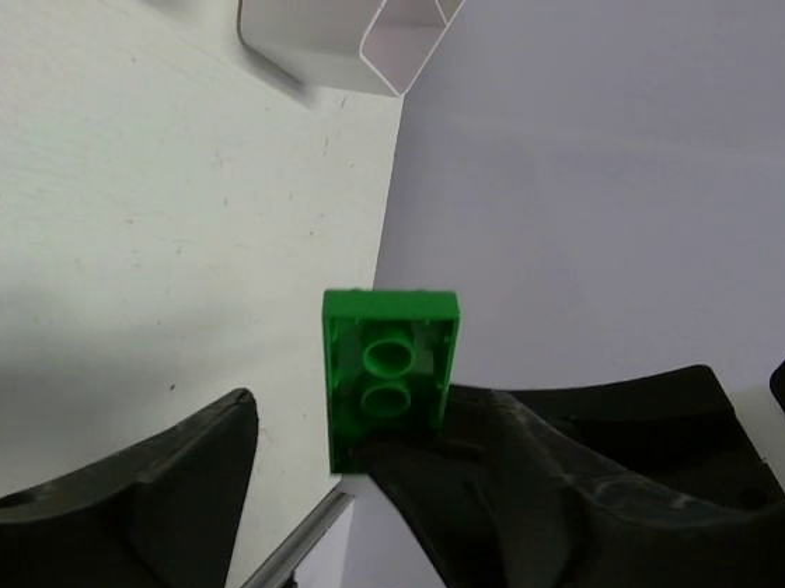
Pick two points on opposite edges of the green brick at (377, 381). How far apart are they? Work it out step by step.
Physical size ≈ 3.1 cm
Opposite edges: (327, 381), (449, 381)
Apparent size = 449 − 327 = 122 px
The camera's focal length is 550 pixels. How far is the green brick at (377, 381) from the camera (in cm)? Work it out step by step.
Depth = focal length × physical size ÷ apparent size = 550 × 3.1 ÷ 122 = 14.0 cm
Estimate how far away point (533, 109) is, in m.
0.61
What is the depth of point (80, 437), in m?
0.25
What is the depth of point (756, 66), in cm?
55.3
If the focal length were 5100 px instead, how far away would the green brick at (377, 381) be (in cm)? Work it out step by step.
Depth = focal length × physical size ÷ apparent size = 5100 × 3.1 ÷ 122 = 129.6 cm
